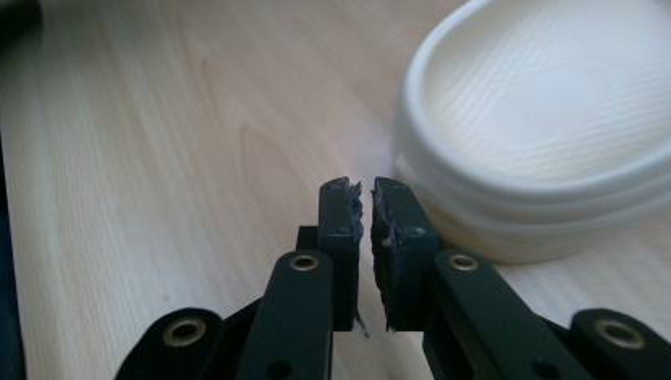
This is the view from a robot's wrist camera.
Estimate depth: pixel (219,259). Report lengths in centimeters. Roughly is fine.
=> Approximately 15 cm.
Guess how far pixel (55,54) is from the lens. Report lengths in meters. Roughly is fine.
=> Approximately 0.23 m.
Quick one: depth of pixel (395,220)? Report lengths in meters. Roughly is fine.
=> Approximately 0.08 m.
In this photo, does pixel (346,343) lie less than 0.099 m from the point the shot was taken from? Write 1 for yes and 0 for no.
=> 0
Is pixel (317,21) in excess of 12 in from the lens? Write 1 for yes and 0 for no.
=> 0
